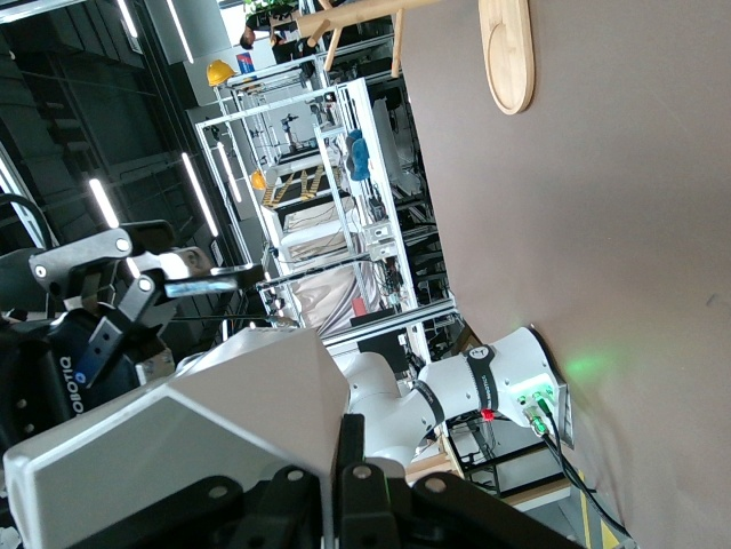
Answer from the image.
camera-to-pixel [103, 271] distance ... 28.9 cm
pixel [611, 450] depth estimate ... 73.5 cm
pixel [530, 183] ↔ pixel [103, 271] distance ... 65.9 cm
